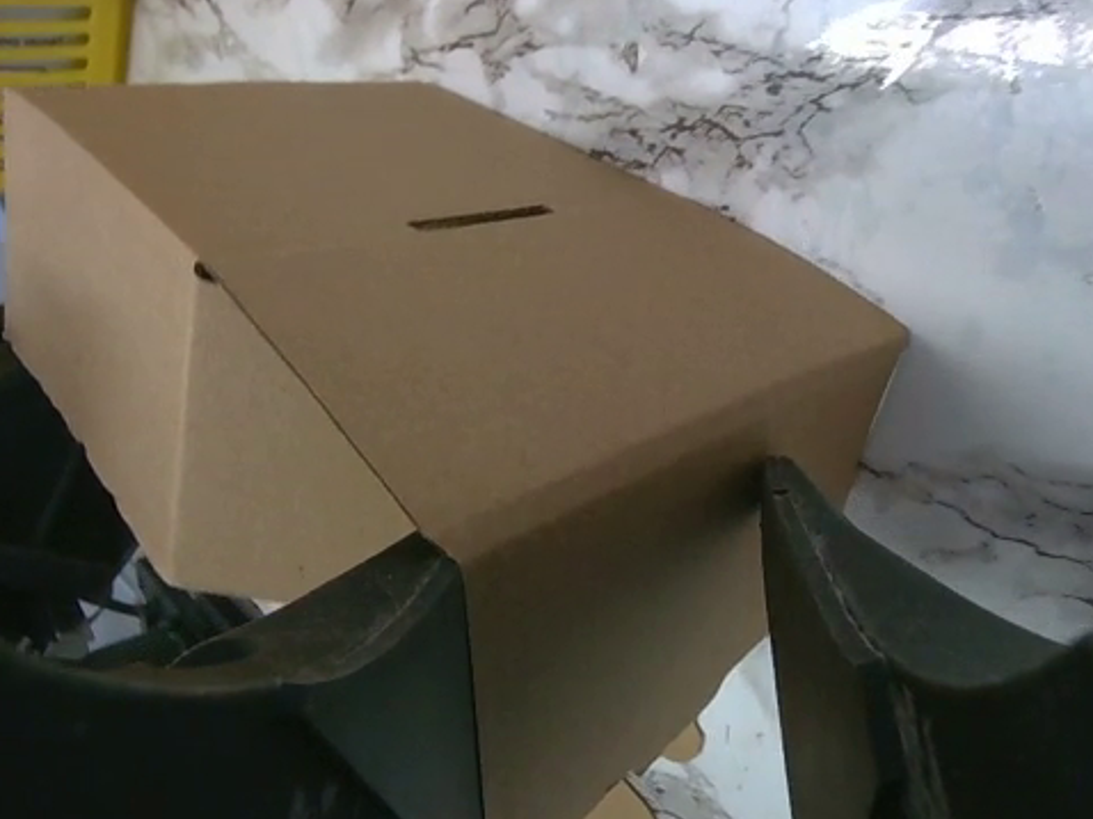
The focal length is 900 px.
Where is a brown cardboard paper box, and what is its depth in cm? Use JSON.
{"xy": [332, 319], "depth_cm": 13.3}
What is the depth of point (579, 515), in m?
0.113
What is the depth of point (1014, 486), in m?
0.157
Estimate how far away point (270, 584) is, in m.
0.142
